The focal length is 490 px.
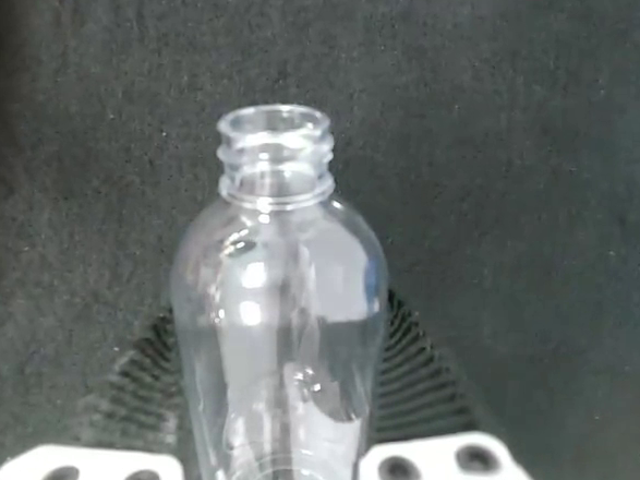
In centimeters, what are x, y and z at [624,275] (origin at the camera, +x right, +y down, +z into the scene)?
(12.2, 1.4, 20.2)

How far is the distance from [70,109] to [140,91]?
2.4cm

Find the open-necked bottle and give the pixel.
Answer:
(277, 306)

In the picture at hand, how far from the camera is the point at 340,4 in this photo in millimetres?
175

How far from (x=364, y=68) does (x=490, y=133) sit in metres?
0.053

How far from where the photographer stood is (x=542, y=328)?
0.200m

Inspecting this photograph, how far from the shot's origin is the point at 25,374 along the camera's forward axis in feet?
0.564

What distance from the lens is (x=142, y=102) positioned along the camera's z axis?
0.168 meters

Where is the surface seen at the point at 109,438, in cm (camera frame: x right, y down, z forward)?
(-3.6, 3.4, 8.4)

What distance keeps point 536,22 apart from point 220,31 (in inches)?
4.57

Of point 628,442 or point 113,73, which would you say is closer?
point 113,73

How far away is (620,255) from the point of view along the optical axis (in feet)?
0.658

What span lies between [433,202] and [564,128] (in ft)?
0.191

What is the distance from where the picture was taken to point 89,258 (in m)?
0.171

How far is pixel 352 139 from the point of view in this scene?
180 mm

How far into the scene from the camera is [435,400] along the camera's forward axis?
0.093 m
